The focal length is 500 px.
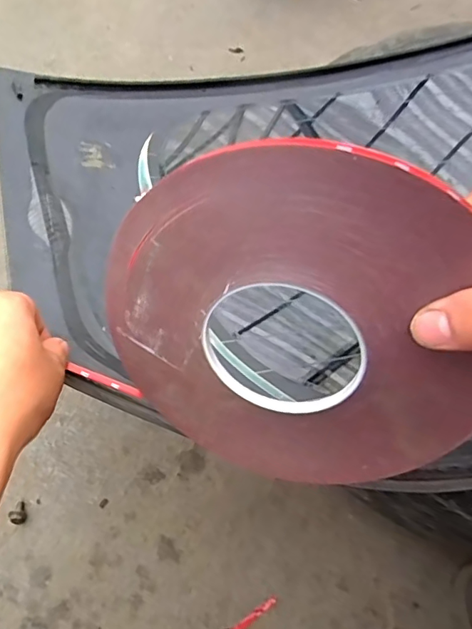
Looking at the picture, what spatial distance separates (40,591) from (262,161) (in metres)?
0.493

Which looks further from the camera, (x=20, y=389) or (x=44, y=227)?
(x=44, y=227)

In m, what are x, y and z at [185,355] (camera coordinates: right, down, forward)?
(-0.031, 0.024, 0.276)

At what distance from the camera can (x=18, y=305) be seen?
0.799 ft

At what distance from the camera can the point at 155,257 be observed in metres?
0.244

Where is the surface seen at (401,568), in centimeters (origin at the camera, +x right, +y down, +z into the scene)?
(16.8, 27.3, 56.3)

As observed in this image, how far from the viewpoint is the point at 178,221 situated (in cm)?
23.1

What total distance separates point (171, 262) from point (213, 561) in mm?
409

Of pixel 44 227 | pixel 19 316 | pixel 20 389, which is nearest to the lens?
pixel 20 389

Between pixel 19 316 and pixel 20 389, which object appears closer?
pixel 20 389

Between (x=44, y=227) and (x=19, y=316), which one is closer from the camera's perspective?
(x=19, y=316)

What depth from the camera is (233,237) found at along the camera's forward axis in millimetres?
229

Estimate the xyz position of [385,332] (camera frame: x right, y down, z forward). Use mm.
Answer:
(62, 9, 235)

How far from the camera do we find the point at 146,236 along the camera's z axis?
24.0 centimetres

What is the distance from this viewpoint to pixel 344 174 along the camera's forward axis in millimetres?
203

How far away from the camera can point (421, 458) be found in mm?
279

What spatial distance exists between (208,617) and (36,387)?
1.308 ft

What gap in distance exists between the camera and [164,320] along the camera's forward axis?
267mm

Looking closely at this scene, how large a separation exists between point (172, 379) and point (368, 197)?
147 mm

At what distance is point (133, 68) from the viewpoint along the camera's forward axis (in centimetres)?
88.9

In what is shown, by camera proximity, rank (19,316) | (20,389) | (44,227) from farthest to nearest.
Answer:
(44,227) → (19,316) → (20,389)

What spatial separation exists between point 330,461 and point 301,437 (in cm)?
2.2

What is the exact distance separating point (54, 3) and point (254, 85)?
2.260 ft
